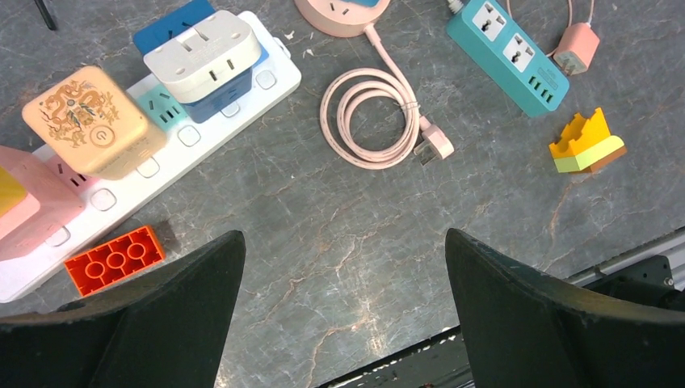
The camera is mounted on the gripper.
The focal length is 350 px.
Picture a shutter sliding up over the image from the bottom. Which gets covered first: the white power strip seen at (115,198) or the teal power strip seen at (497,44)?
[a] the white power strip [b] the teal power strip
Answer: a
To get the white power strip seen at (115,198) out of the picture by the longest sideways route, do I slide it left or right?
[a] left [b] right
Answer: b
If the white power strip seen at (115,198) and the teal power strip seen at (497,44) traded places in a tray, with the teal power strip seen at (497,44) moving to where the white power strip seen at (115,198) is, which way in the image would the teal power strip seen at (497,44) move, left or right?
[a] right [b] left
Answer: b
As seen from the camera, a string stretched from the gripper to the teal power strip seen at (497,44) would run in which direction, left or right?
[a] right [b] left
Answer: a
